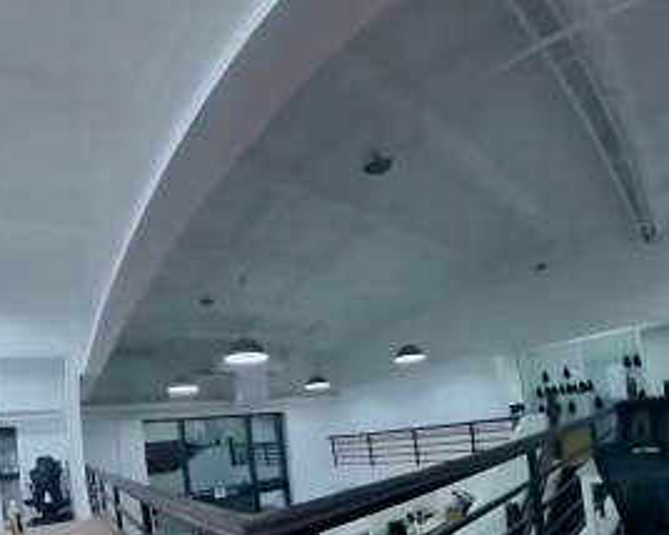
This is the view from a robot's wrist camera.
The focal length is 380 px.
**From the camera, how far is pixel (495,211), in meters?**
4.408 m

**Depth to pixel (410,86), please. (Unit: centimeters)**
286.4 cm

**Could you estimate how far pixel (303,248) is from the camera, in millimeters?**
5055 mm

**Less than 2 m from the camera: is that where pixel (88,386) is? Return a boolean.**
false

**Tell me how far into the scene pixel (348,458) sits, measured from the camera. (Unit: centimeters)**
593.6 cm

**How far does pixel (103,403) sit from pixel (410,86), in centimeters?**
622.1 cm

